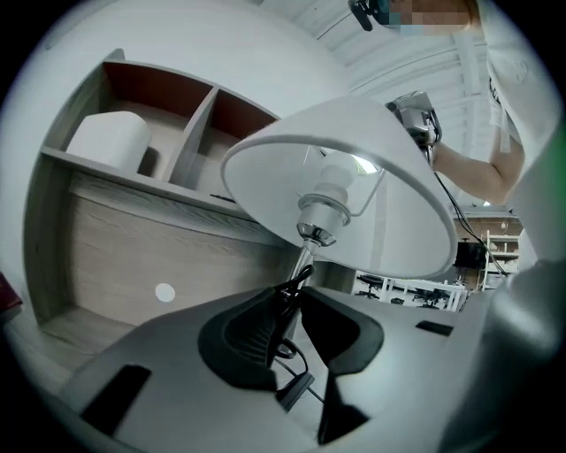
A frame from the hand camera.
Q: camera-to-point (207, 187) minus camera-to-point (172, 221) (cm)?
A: roughly 5.1 centimeters
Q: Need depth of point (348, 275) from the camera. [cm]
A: roughly 46.5 centimeters
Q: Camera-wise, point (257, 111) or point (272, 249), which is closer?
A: point (257, 111)
